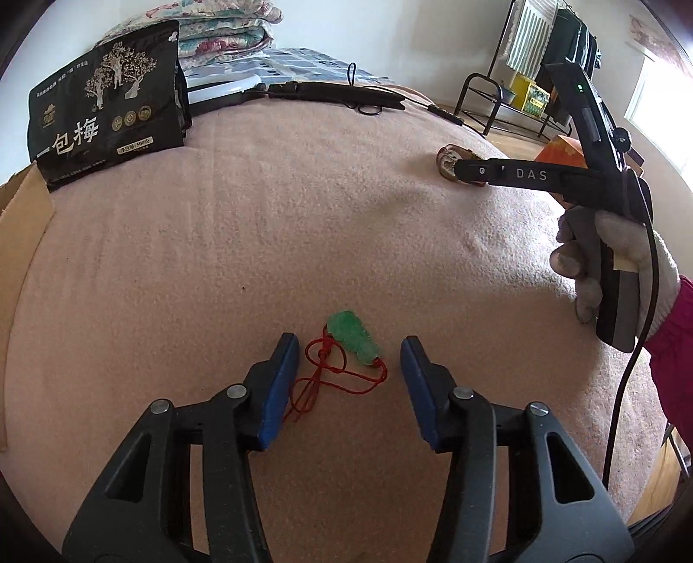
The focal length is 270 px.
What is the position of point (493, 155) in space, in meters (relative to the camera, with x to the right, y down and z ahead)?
(0.212, -0.170, 0.319)

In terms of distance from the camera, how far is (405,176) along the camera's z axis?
0.227m

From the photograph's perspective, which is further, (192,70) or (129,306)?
(192,70)

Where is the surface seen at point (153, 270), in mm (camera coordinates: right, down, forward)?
(-116, -2, 130)

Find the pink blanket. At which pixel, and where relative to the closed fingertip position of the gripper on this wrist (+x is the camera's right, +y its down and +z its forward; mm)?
(303, 216), offset (-29, -72, 44)

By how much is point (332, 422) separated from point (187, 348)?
76 mm

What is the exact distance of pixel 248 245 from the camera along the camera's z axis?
0.502 feet

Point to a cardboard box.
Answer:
[21, 242]

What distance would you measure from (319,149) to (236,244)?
139 millimetres

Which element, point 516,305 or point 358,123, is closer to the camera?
point 516,305

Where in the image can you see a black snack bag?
(104, 117)

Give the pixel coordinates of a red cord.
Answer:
[318,376]

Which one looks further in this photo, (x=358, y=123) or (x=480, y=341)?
(x=358, y=123)

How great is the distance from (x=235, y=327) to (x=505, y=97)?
6.857 ft

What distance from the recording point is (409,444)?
0.099 metres

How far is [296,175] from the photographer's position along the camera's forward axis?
8.02 inches

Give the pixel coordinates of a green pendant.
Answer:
[353, 337]

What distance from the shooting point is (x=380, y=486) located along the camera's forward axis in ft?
0.281

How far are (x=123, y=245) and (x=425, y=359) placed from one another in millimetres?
197

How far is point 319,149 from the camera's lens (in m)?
0.238

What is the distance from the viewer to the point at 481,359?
130mm

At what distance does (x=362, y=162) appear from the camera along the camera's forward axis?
0.760 ft
